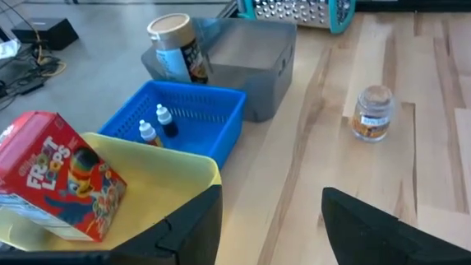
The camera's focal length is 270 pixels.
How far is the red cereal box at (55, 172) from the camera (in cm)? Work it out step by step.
True size: about 8.3 cm
Endpoints: (31, 219), (76, 133)
Size in pixels = sqrt((76 - 31)^2 + (219 - 133)^2) = 97 px
Distance from the camera = focal length * true size / size in pixels = 270 * 8.3 / 97 = 23.1 cm
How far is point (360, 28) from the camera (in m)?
0.50
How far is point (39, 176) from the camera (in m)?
0.21
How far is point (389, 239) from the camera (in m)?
0.06
